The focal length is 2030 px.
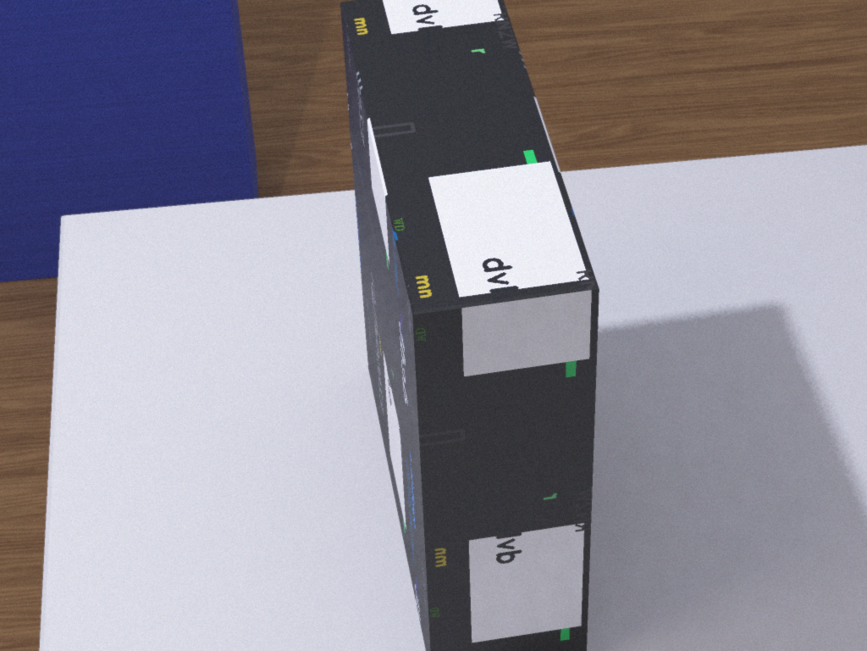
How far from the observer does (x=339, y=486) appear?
824 millimetres

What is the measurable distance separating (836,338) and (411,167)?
0.280 metres

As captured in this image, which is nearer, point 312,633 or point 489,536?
point 489,536

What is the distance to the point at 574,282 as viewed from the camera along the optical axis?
2.059 ft

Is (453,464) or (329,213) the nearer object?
(453,464)

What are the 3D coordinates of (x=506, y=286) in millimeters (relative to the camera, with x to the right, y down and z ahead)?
(23, -12, 627)

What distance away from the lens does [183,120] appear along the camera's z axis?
2089mm

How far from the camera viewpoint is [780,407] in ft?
2.780

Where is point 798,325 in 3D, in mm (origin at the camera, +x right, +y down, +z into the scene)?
(158, 0, 882)

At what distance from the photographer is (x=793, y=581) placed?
0.782 metres

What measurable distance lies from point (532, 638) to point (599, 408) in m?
0.137

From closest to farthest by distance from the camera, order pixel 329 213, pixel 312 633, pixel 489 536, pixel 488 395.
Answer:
pixel 488 395
pixel 489 536
pixel 312 633
pixel 329 213

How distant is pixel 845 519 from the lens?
0.803 meters

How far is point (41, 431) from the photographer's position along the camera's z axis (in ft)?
6.760

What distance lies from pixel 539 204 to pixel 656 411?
0.216 metres

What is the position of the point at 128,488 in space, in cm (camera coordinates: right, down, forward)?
(-12.4, 6.6, 82.6)

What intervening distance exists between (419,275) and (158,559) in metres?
0.224

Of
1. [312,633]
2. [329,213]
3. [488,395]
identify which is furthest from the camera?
[329,213]

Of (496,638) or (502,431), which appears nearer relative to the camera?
(502,431)

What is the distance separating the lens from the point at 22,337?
2.159 m

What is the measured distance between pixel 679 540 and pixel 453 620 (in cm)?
11.5

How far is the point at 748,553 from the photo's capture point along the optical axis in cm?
79.2

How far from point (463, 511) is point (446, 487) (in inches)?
0.57
